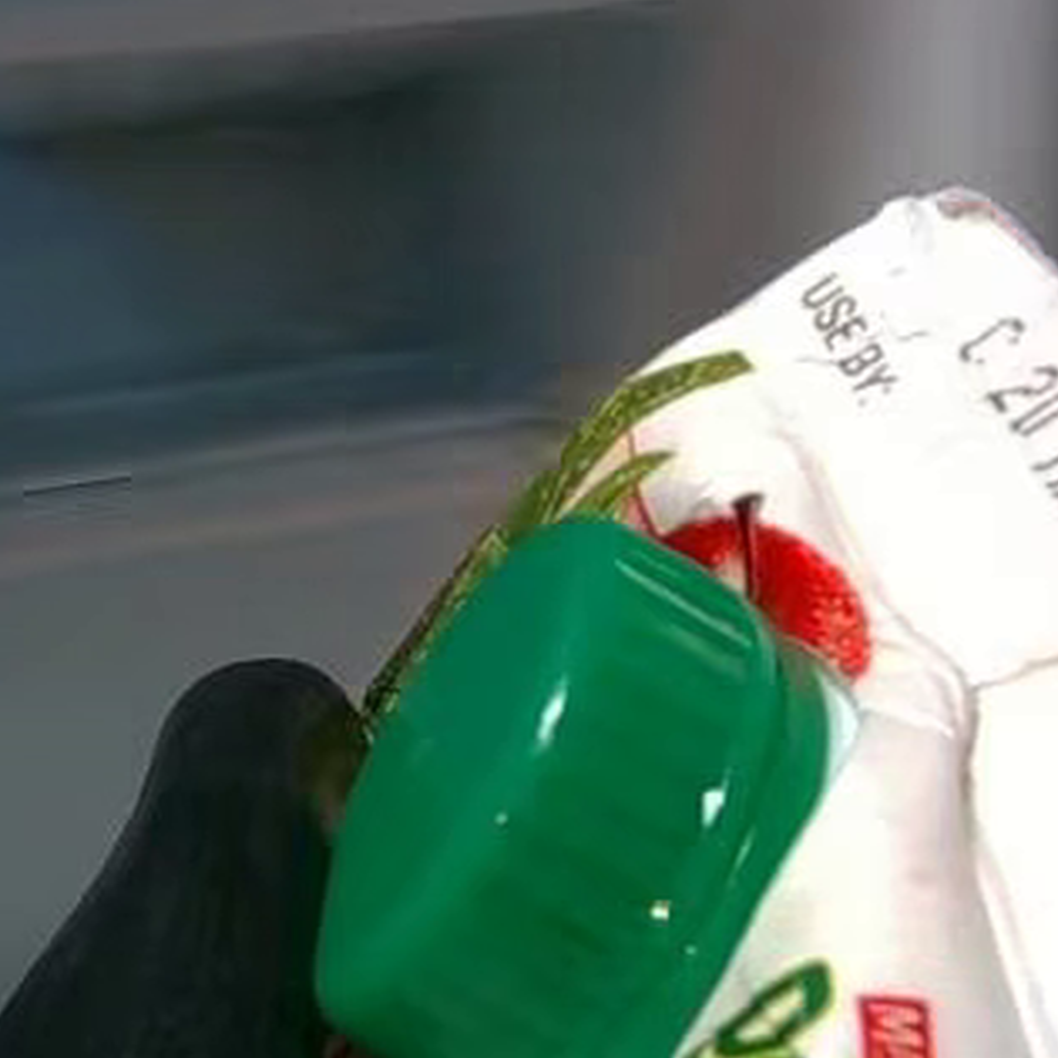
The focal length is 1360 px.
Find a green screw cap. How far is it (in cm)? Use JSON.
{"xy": [596, 767], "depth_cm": 5.9}
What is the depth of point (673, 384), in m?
0.087
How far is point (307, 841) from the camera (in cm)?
6.9
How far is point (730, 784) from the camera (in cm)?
6.0
